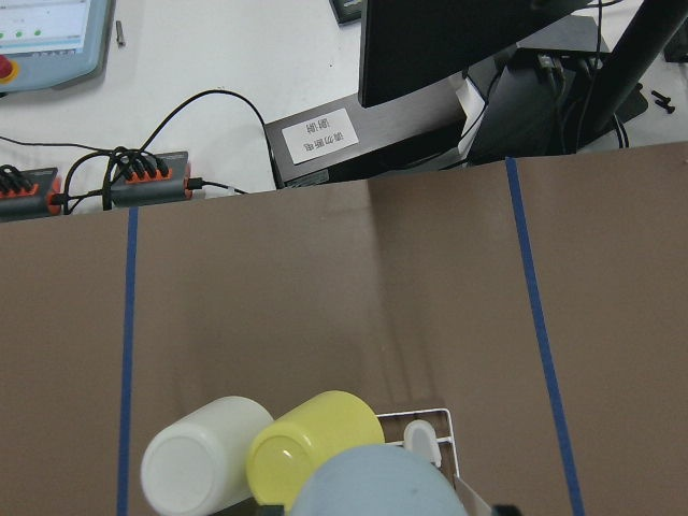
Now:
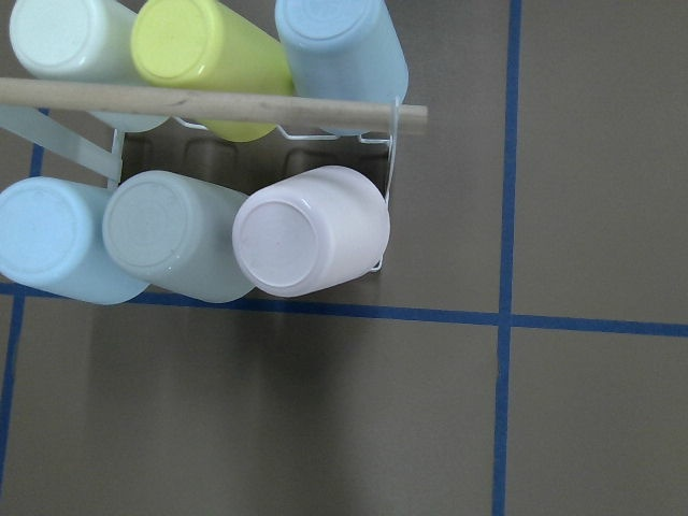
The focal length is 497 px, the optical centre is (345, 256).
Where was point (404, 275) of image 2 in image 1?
out of view
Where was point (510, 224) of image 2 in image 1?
[578, 497]
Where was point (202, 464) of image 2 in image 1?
out of view
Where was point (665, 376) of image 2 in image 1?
out of view
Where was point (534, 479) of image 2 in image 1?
out of view
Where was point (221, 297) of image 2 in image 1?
out of view
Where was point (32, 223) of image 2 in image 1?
out of view
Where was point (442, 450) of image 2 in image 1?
out of view
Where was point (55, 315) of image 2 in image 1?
out of view
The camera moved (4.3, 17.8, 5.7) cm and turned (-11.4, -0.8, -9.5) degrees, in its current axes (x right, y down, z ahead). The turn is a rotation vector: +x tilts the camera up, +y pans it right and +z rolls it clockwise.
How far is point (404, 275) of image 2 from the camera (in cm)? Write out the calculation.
In image 1: out of view, so can't triangulate
Estimated depth ≈ 40.3 cm
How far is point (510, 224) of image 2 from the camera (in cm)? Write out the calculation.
In image 1: (578, 497)
Lens distortion: small
With the camera's turn undone = (578, 497) rotated by (11.4, 0.8, 9.5) degrees = (536, 418)
Disparity in y = 418 - 224 = 194 px
Pixels from centre = 418 - 256 = 162 px
Depth = (focal length · move down - pixels from centre · move ahead) / disparity = (497 · 17.8 - 162 · 5.7) / 194 = (8846.6 - 923.4) / 194 = 7923.2 / 194 = 40.8 cm
